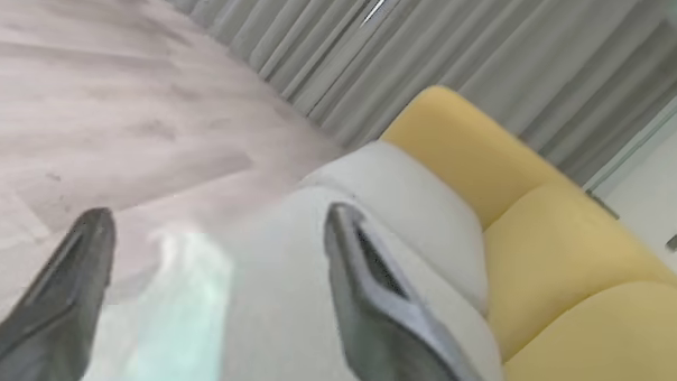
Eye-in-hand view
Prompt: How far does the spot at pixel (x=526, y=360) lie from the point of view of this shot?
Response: about 1.3 metres

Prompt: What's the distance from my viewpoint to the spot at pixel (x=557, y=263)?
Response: about 1.5 metres

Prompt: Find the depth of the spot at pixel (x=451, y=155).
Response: about 2.5 metres

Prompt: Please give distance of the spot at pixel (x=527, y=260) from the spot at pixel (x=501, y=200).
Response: about 0.8 metres

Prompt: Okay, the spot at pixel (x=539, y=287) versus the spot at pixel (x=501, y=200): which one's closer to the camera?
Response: the spot at pixel (x=539, y=287)

